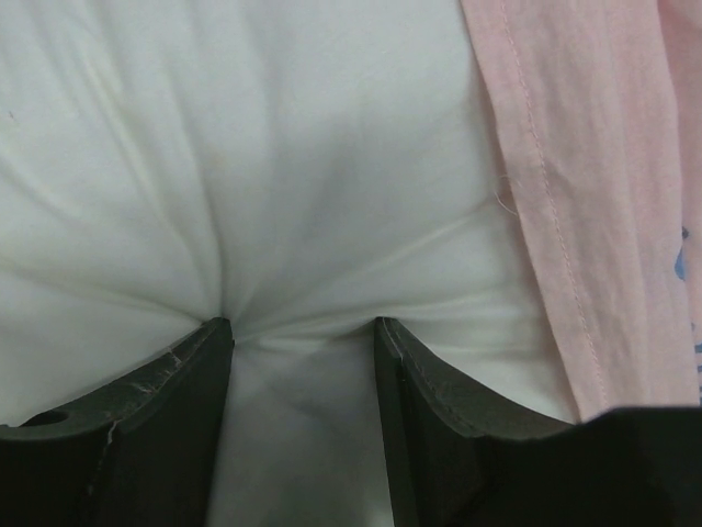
depth from camera for the spot at (442, 58)
No need to be exact.
Around 13 cm.
Could you estimate how far the spot at (29, 143) is from the camera? No need to be exact.
10 cm, roughly.
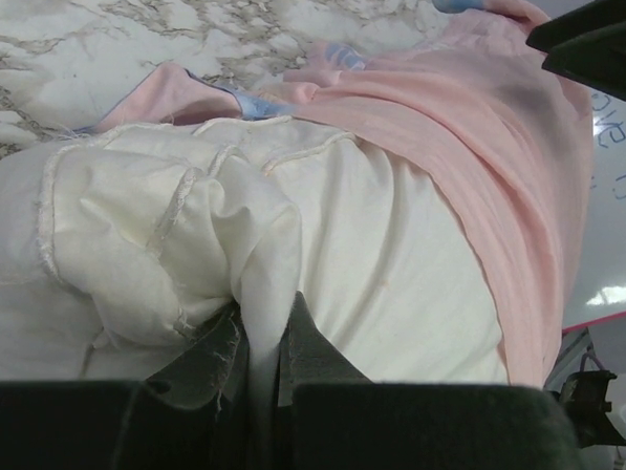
depth from camera for the spot at (109, 95)
No need to be exact.
Around 39 cm.
Could you estimate how far the spot at (316, 425) is from the camera? No need to be exact.
3 cm, roughly.
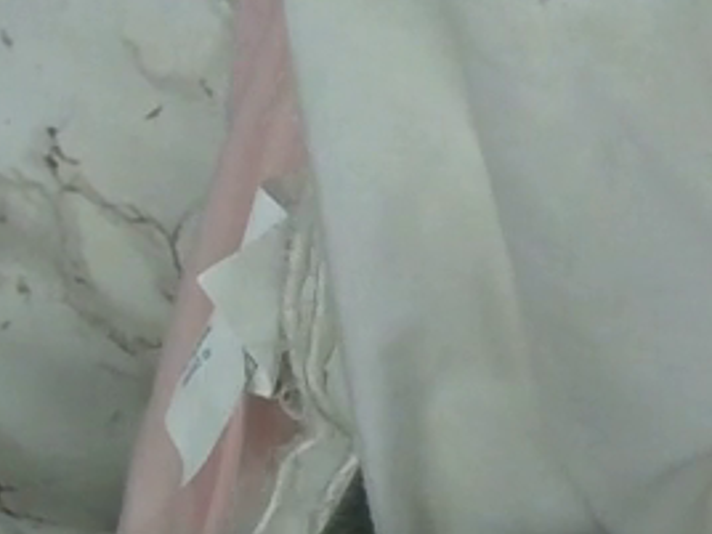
depth from camera for the spot at (187, 227)
No need to be exact.
Around 39 cm.
Could you estimate how far the spot at (139, 317) is from the camera? No need to be exact.
39 cm, roughly.
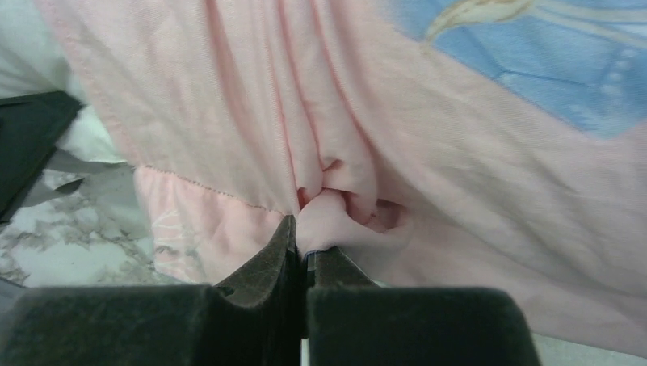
depth from camera for the spot at (124, 309)
No need to be exact.
Around 3 cm.
Could you estimate how far the spot at (206, 275) is from the camera? No need to be exact.
17 cm, roughly.
